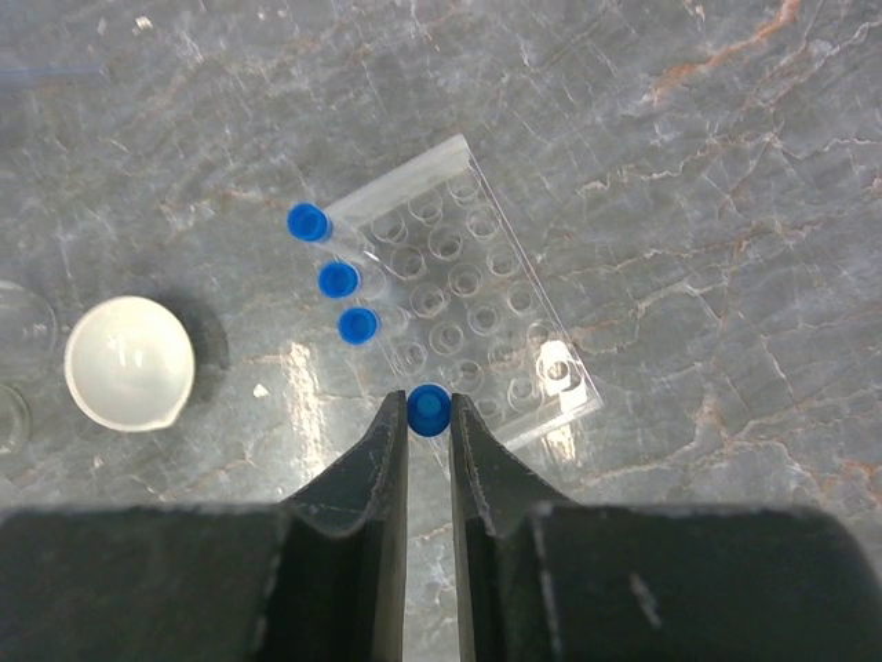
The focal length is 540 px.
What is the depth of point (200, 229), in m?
0.28
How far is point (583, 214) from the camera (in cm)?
26.2
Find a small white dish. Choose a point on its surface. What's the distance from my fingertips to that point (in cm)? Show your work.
Where the fingertips would meet: pixel (431, 407), depth ≈ 14.9 cm
Small white dish: pixel (130, 364), depth ≈ 27.1 cm
Ahead = object depth - fingertip depth = 27.1 - 14.9 = 12.2 cm
Right of the fingertips ≈ -15.4 cm
Down from the fingertips ≈ -0.4 cm
Distance = sqrt(ahead^2 + right^2 + down^2) = sqrt(12.2^2 + (-15.4)^2 + (-0.4)^2) = 19.7 cm
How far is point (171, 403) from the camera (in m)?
0.26
